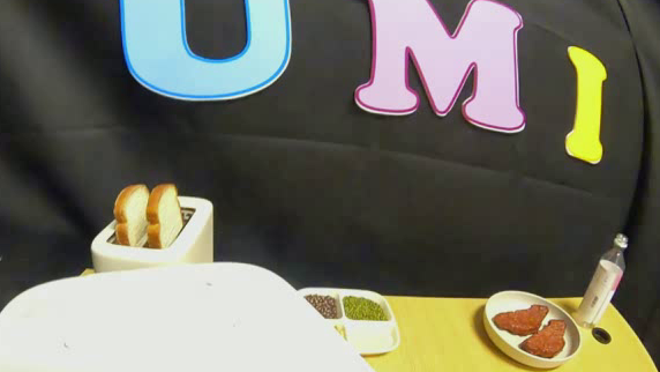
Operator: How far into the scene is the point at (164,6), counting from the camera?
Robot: The depth is 50.1 cm.
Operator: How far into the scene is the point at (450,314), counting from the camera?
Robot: The depth is 61.5 cm.
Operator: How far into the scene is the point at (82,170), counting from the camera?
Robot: The depth is 54.9 cm.
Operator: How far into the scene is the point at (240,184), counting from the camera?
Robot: The depth is 60.6 cm.
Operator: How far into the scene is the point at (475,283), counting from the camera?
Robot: The depth is 74.3 cm.
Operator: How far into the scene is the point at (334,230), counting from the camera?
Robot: The depth is 65.2 cm.
